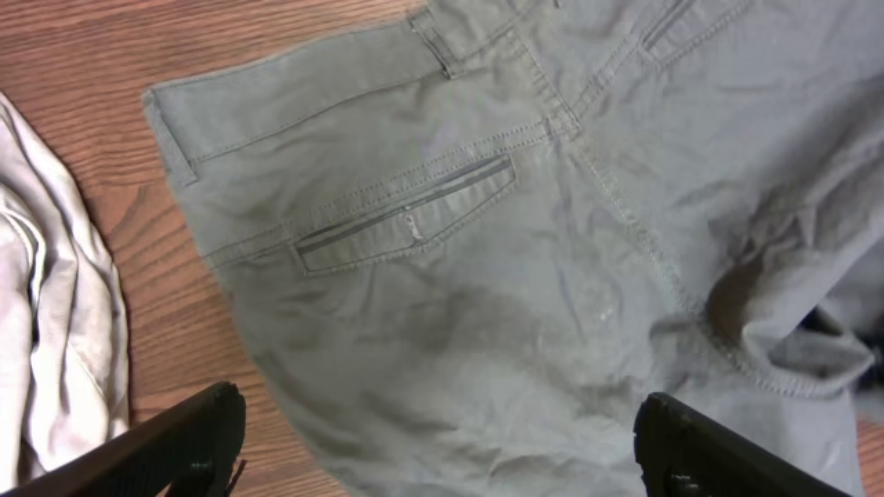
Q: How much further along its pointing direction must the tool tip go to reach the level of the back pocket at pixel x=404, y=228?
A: Roughly 18.2 centimetres
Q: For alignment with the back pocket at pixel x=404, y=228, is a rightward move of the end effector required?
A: No
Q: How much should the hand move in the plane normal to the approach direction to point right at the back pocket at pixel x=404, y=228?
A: Left: 2.4 centimetres, down: 3.7 centimetres
